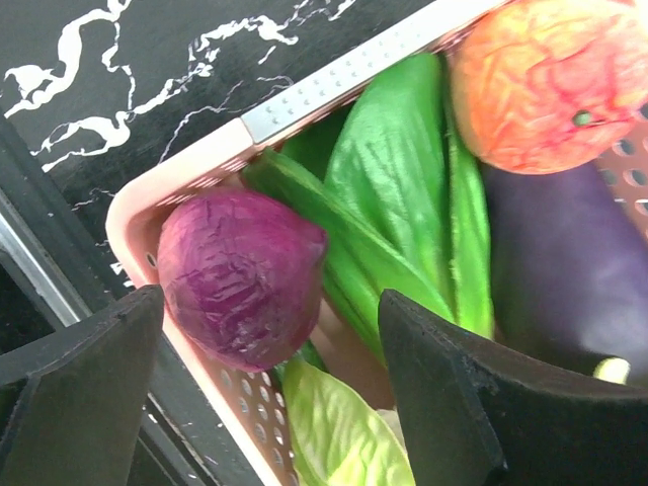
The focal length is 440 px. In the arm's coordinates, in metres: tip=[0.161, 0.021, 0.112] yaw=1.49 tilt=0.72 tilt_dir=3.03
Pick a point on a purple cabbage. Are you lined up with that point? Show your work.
Purple cabbage: at (242, 252)
Where the gripper would land, going straight down: (267, 299)
Error right in the image ≈ -0.008 m
Error up in the image ≈ 0.016 m
Image right, in the arm's axes = (cos(yaw), sin(yaw)) = (cos(1.49), sin(1.49)) = (0.081, 0.997)
Image up, in the arm's axes = (-sin(yaw), cos(yaw)) = (-0.997, 0.081)
Move = error right × image right + error up × image up = -0.008 × (0.081, 0.997) + 0.016 × (-0.997, 0.081) = (-0.017, -0.007) m
Target = tip + move = (0.161, 0.021) + (-0.017, -0.007) = (0.144, 0.014) m
Distance to move = √((-0.017)² + (-0.007)²) = 0.018 m
Lined up (within 0.02 m)? 0.018 < 0.02, so yes
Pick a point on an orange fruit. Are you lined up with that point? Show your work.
Orange fruit: at (555, 66)
Where the gripper would land, going straight down: (267, 299)
Error right in the image ≈ 0.094 m
Error up in the image ≈ 0.078 m
Image right, in the arm's axes = (cos(yaw), sin(yaw)) = (cos(1.49), sin(1.49)) = (0.081, 0.997)
Image up, in the arm's axes = (-sin(yaw), cos(yaw)) = (-0.997, 0.081)
Move = error right × image right + error up × image up = 0.094 × (0.081, 0.997) + 0.078 × (-0.997, 0.081) = (-0.070, 0.100) m
Target = tip + move = (0.161, 0.021) + (-0.070, 0.100) = (0.091, 0.121) m
Distance to move = √((-0.070)² + 0.100²) = 0.122 m
Lined up (within 0.02 m)? 0.122 ≥ 0.02, so no
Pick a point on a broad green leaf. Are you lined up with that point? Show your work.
Broad green leaf: at (349, 453)
Where the gripper would land, going straight down: (267, 299)
Error right in the image ≈ 0.029 m
Error up in the image ≈ -0.056 m
Image right, in the arm's axes = (cos(yaw), sin(yaw)) = (cos(1.49), sin(1.49)) = (0.081, 0.997)
Image up, in the arm's axes = (-sin(yaw), cos(yaw)) = (-0.997, 0.081)
Move = error right × image right + error up × image up = 0.029 × (0.081, 0.997) + (-0.056) × (-0.997, 0.081) = (0.058, 0.024) m
Target = tip + move = (0.161, 0.021) + (0.058, 0.024) = (0.219, 0.045) m
Distance to move = √(0.058² + 0.024²) = 0.063 m
Lined up (within 0.02 m)? 0.063 ≥ 0.02, so no
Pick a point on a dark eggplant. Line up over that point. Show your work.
Dark eggplant: at (587, 311)
Where the gripper would land, going straight down: (267, 299)
Error right in the image ≈ 0.134 m
Error up in the image ≈ -0.013 m
Image right, in the arm's axes = (cos(yaw), sin(yaw)) = (cos(1.49), sin(1.49)) = (0.081, 0.997)
Image up, in the arm's axes = (-sin(yaw), cos(yaw)) = (-0.997, 0.081)
Move = error right × image right + error up × image up = 0.134 × (0.081, 0.997) + (-0.013) × (-0.997, 0.081) = (0.024, 0.133) m
Target = tip + move = (0.161, 0.021) + (0.024, 0.133) = (0.185, 0.154) m
Distance to move = √(0.024² + 0.133²) = 0.135 m
Already lined up (within 0.02 m)? 0.135 ≥ 0.02, so no
